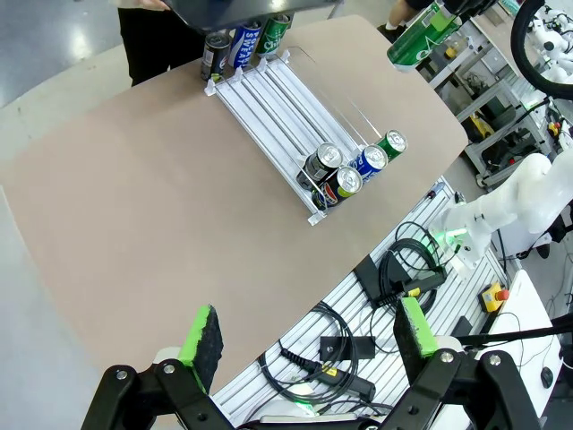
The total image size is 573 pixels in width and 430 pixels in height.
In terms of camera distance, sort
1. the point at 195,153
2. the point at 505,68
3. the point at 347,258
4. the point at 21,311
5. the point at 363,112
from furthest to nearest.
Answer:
the point at 505,68 → the point at 21,311 → the point at 363,112 → the point at 347,258 → the point at 195,153

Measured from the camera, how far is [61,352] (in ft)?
3.552

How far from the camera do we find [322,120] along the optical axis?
0.744 m

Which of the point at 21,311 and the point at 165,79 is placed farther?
the point at 21,311

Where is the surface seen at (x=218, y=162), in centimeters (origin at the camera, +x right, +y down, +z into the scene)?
(-13.5, -11.0, 62.9)

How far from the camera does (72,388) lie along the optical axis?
3.437ft

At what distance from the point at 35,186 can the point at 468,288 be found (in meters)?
1.217

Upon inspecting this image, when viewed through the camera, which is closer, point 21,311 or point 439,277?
point 439,277

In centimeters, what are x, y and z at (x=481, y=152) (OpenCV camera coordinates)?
(150.5, -50.4, 216.0)

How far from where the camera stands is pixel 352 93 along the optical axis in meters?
0.819

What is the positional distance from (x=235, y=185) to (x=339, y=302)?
392 mm

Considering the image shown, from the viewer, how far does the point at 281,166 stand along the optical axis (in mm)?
664

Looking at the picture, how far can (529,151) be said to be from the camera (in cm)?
211.7

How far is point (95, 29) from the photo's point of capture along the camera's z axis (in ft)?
5.235

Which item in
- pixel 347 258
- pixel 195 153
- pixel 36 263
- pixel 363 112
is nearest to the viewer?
pixel 36 263

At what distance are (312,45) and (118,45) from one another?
147.7 cm

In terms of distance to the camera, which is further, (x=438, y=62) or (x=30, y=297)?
(x=438, y=62)

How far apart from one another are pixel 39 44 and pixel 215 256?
6.792 ft

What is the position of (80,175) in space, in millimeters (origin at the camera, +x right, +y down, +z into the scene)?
(-390, -82, 528)

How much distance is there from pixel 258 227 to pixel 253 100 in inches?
11.44

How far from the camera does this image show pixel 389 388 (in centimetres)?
75.1

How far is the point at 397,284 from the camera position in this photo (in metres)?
0.842

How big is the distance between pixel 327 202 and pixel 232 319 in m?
0.278
